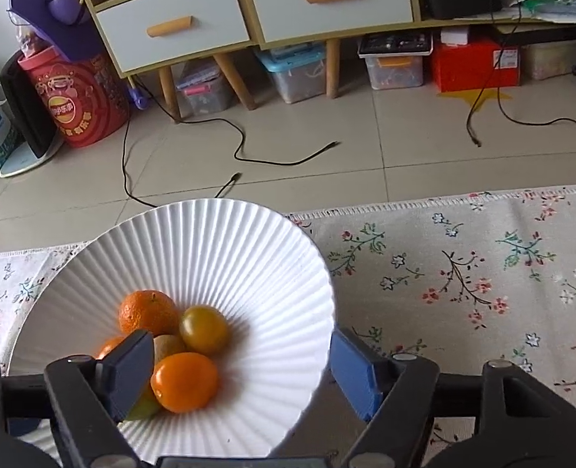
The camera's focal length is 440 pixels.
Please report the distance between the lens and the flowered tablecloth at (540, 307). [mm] Approx. 232 millimeters
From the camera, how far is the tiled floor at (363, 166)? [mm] Approx. 900 millimeters
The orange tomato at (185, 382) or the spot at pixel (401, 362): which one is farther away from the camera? The orange tomato at (185, 382)
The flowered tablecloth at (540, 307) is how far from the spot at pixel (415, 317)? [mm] Approx. 81 millimeters
